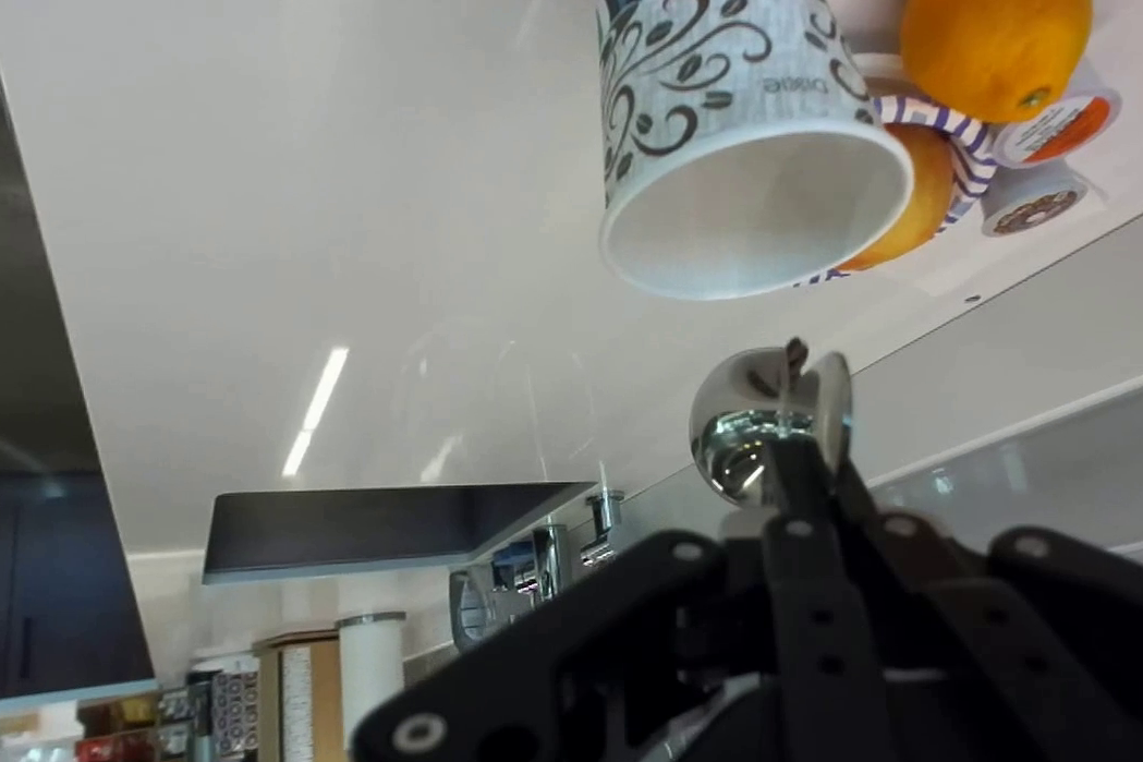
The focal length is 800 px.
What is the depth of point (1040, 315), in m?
0.565
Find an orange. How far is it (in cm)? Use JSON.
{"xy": [990, 50], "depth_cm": 26.8}
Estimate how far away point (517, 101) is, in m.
0.317
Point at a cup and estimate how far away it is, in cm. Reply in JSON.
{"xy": [758, 167], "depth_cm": 24.5}
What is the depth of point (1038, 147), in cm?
33.5
